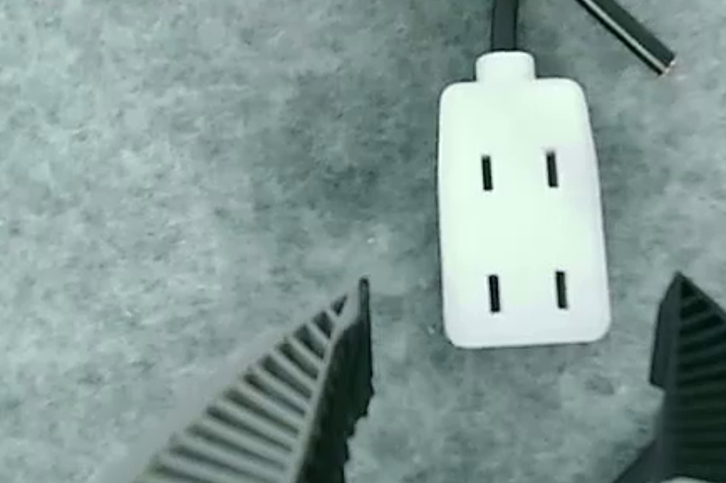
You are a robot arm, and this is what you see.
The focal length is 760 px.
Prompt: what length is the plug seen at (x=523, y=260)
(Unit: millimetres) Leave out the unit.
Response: 57

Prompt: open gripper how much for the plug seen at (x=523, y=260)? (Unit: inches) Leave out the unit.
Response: 1.2

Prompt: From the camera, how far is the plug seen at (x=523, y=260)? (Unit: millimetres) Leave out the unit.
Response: 138

